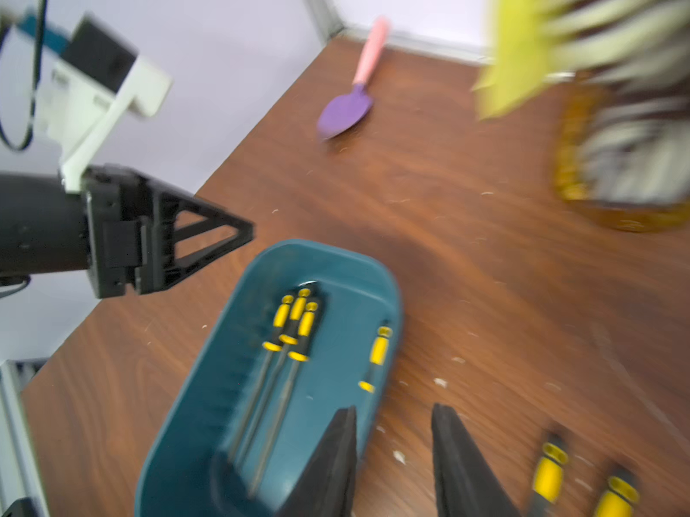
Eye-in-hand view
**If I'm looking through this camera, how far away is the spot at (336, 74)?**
52.0 centimetres.

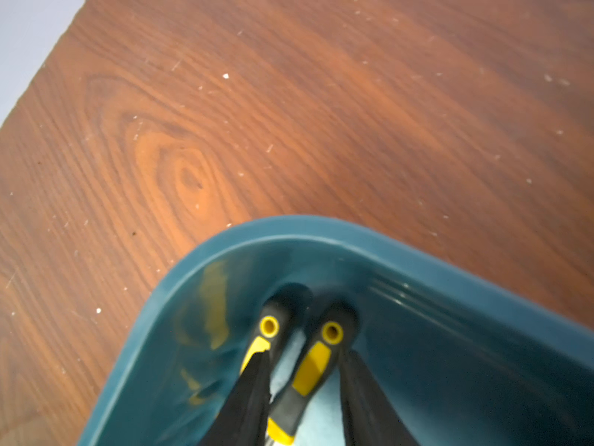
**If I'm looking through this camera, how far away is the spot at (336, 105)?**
14.0 centimetres.

